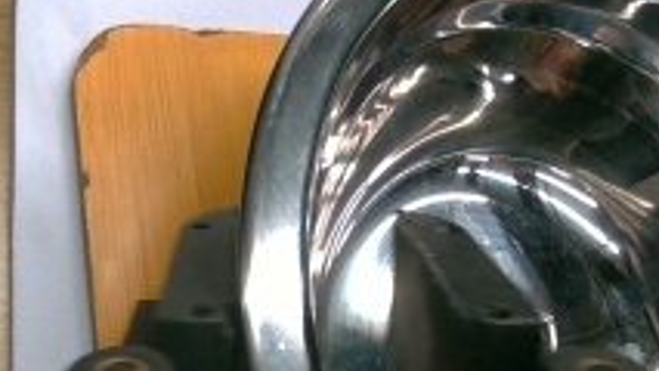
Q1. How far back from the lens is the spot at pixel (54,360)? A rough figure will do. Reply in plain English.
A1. The range from the camera to the spot at pixel (54,360) is 11 centimetres.

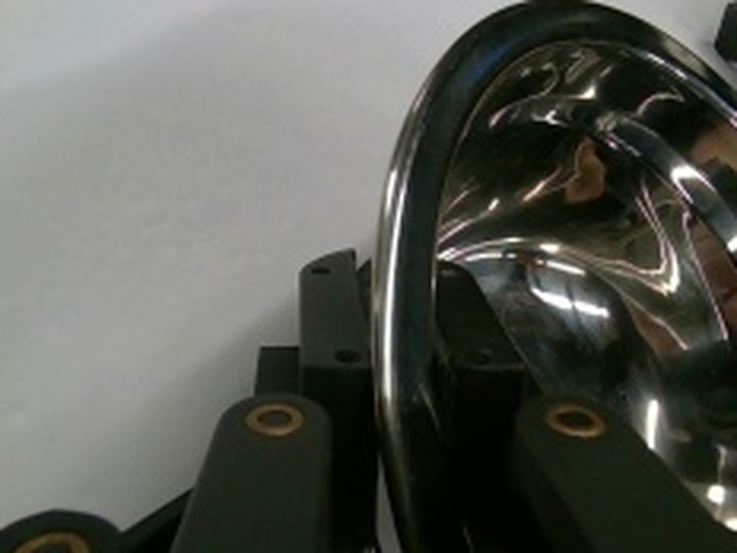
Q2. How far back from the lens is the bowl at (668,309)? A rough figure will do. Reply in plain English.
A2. The range from the camera to the bowl at (668,309) is 18 centimetres.

